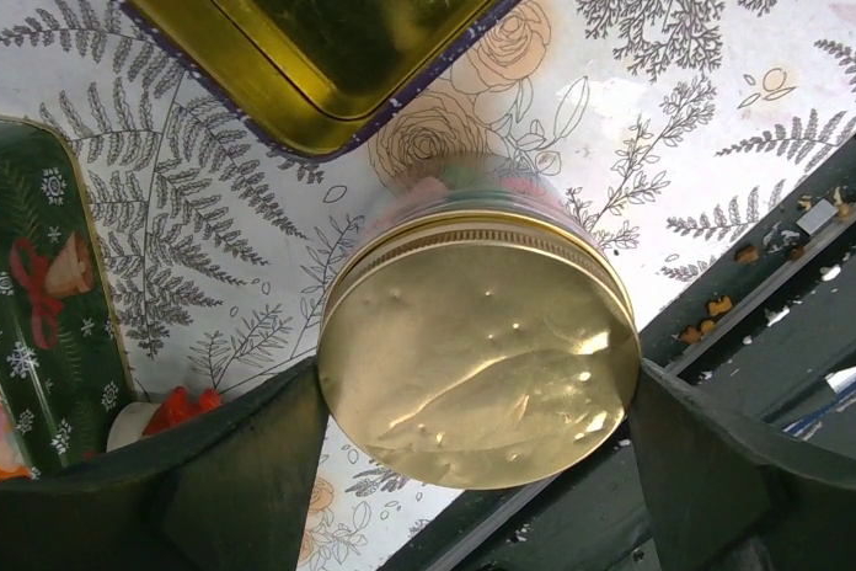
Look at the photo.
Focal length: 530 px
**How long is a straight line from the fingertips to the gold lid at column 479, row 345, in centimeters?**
I'd put it at 2.5 centimeters.

